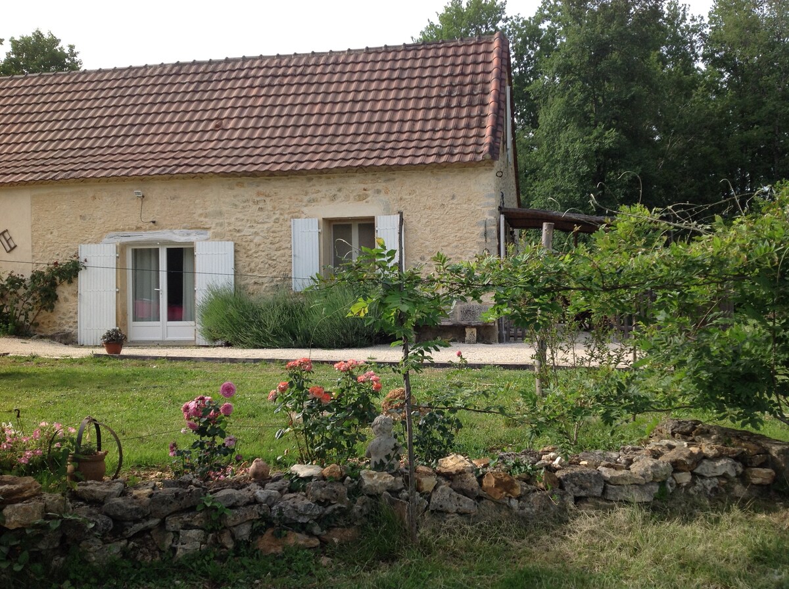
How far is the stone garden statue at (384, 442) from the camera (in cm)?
398.2
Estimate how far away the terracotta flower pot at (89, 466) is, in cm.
387.7
